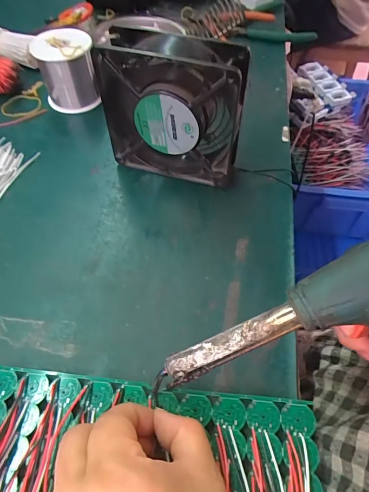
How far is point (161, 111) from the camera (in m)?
0.28
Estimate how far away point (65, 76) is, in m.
0.37
